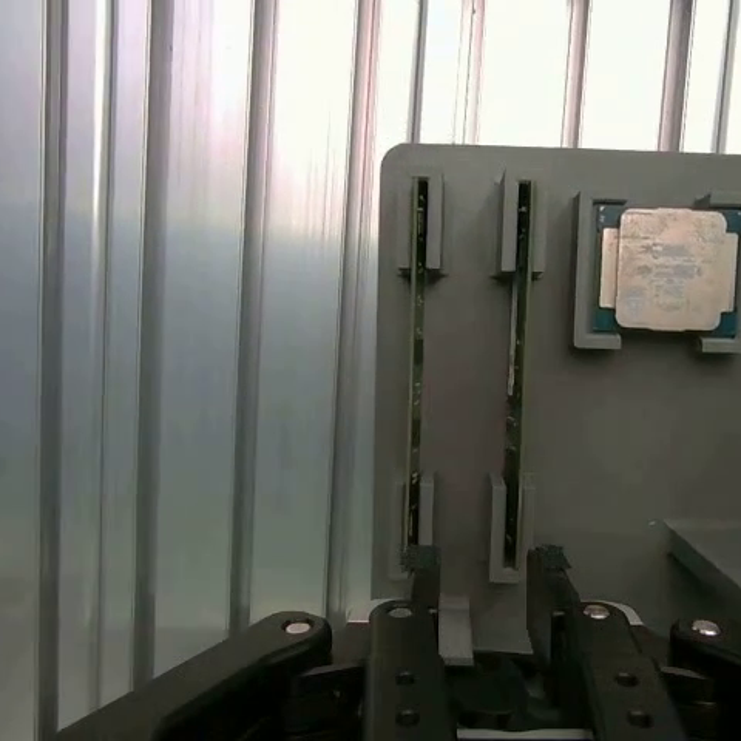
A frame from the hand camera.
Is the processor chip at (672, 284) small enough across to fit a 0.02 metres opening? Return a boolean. False
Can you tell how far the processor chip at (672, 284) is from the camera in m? 0.218
